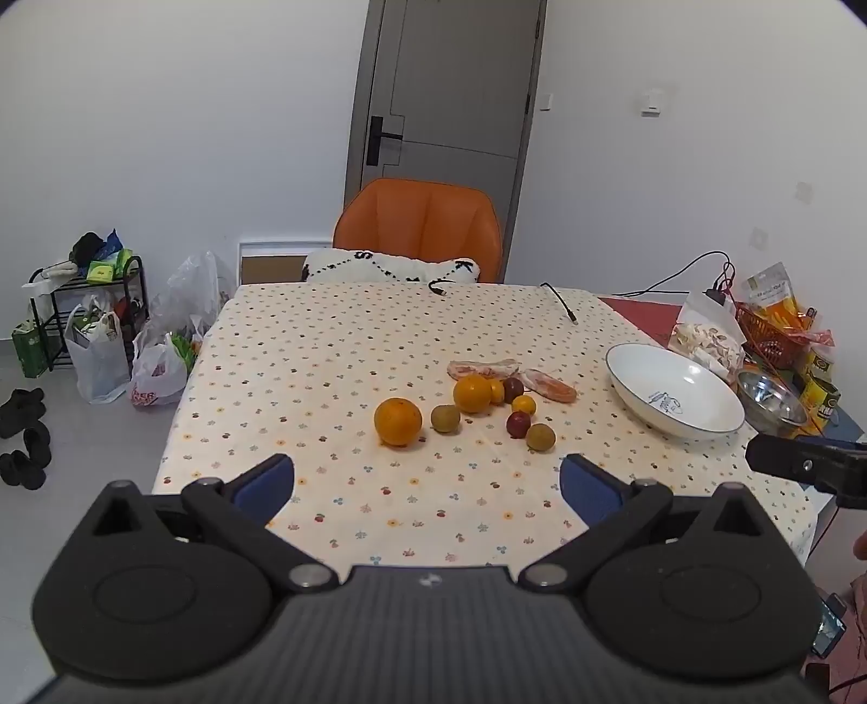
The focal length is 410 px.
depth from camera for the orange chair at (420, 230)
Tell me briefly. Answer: Roughly 1.139 m from the viewpoint.
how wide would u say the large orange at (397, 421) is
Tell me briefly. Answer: Around 0.042 m, I'd say.
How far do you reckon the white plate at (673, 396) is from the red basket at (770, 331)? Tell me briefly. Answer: 0.512 m
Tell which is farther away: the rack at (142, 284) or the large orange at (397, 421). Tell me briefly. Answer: The rack, it's more distant.
